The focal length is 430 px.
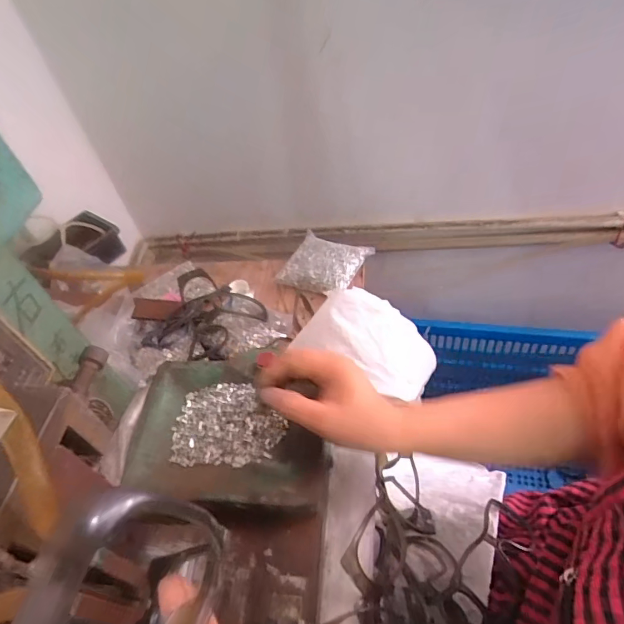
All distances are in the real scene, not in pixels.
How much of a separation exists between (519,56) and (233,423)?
693mm

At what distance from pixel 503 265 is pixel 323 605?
1.130 metres

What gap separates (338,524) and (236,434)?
0.138 meters

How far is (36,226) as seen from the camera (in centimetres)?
83.1

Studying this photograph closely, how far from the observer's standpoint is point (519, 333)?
1307 millimetres

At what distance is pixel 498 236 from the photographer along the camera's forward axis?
1292 mm

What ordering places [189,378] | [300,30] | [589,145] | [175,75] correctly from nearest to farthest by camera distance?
1. [189,378]
2. [300,30]
3. [175,75]
4. [589,145]

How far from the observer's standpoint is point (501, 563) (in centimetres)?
47.2

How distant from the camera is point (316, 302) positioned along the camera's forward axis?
27.90 inches

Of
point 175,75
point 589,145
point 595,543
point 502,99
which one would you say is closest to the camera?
point 595,543

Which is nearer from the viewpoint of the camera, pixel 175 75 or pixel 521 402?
pixel 521 402

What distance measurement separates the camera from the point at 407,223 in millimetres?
1415

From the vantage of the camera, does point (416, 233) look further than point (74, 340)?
Yes

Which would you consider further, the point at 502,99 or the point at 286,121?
the point at 286,121

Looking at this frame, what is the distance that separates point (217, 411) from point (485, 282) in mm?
1082

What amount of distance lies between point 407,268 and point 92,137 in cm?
98.7

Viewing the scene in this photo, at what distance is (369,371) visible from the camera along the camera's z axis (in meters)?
0.522

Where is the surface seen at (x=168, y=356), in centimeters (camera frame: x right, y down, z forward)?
(-20.2, 6.2, 60.1)

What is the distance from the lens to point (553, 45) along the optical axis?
704 mm

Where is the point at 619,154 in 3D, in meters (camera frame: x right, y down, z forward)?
(0.784, -0.401, 1.084)

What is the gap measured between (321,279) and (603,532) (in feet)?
1.667

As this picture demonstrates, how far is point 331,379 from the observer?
14.88 inches

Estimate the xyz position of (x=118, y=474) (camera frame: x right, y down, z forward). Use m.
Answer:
(-0.188, 0.158, 0.414)
